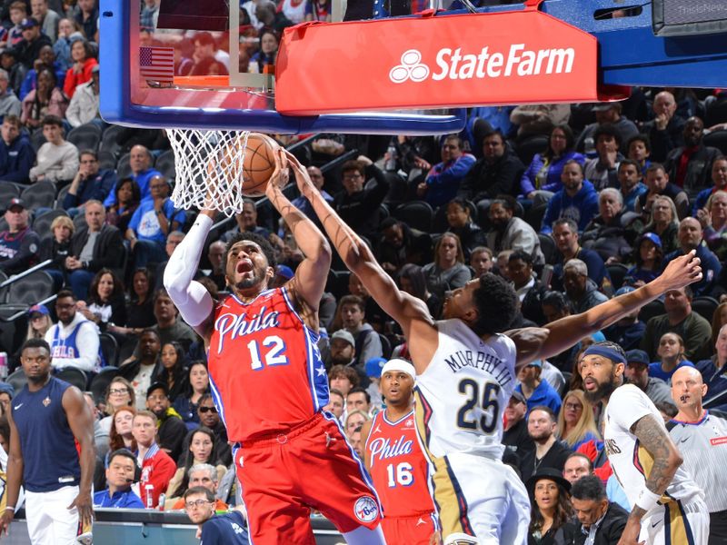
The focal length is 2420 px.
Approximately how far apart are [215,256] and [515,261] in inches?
170

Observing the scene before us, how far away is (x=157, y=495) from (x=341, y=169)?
8.16 metres

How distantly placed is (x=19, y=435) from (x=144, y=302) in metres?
6.29

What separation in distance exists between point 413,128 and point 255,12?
0.97 metres

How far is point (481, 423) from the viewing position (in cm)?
1050

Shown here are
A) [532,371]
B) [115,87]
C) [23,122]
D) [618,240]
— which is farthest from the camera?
[23,122]

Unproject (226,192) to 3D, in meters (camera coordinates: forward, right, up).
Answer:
(12.00, -0.68, 0.40)

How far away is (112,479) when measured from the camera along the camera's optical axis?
18.0m

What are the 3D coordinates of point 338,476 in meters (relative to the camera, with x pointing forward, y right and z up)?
(11.18, -0.12, -0.94)

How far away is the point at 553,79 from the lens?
372 inches

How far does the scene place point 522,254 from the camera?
66.4 ft

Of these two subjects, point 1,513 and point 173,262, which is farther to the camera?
point 1,513

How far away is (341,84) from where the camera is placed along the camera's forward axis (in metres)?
10.8

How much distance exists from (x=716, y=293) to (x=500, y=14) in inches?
401

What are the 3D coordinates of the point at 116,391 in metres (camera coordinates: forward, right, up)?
(20.40, -2.08, -1.01)

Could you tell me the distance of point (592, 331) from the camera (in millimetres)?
11277

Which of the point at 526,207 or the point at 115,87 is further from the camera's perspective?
the point at 526,207

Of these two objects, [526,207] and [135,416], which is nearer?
[135,416]

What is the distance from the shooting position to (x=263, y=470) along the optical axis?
11137mm

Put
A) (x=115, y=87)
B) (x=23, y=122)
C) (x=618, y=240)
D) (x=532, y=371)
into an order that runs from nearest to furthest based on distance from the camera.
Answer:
(x=115, y=87) → (x=532, y=371) → (x=618, y=240) → (x=23, y=122)

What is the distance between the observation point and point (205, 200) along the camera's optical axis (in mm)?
11963

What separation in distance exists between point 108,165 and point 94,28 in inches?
255

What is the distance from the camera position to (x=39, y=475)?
1711cm
